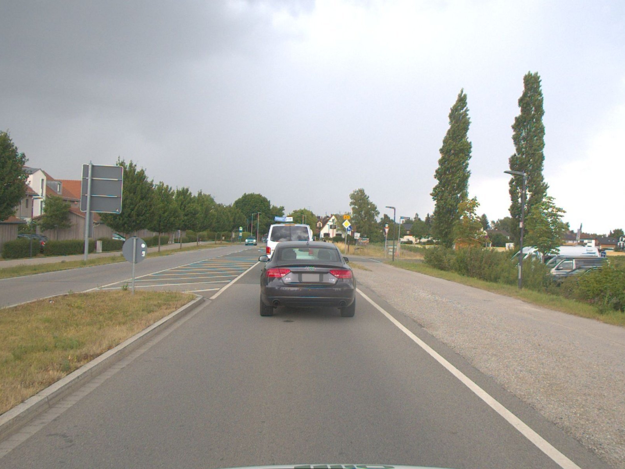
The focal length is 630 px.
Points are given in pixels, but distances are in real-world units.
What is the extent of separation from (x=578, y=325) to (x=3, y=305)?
40.0 ft

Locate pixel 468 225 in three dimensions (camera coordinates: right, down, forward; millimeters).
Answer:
(11042, -583, 44625)

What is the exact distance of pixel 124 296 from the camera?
14.5 meters

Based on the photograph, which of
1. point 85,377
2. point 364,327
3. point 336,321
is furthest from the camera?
point 336,321

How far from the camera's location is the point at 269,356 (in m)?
7.93

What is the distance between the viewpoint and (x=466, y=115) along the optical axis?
59761 millimetres

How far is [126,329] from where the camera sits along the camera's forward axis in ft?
30.6

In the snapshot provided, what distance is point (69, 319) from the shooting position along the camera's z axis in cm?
1074

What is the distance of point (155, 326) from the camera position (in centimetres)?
976

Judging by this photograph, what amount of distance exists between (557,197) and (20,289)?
25.0 meters

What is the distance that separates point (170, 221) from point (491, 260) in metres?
35.8

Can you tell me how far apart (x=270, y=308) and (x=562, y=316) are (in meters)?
7.49

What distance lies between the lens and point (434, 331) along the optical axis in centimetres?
1079

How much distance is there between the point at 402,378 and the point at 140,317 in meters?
5.58

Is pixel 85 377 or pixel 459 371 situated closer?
pixel 85 377

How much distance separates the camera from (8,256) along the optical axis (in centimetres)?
4372

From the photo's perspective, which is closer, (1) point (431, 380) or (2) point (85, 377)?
(2) point (85, 377)

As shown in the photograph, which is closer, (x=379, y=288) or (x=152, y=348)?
(x=152, y=348)

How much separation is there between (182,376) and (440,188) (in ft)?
180

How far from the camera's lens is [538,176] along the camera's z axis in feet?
193

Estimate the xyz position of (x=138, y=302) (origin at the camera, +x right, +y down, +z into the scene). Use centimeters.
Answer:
(-369, 137, 1334)

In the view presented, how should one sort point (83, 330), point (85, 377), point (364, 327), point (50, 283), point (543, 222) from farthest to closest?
point (543, 222), point (50, 283), point (364, 327), point (83, 330), point (85, 377)

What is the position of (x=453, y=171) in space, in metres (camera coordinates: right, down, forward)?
(13.26, -5.61, 59.35)
